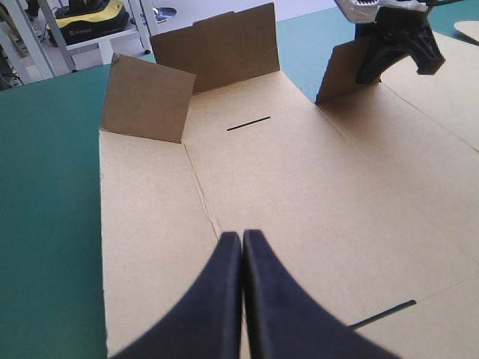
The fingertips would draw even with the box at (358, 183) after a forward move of 9 inches.
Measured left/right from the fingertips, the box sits 5 inches to the right.
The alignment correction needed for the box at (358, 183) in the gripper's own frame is 5 inches to the right and 3 inches down.
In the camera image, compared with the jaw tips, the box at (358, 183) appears higher.
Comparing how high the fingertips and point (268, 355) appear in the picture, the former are higher.
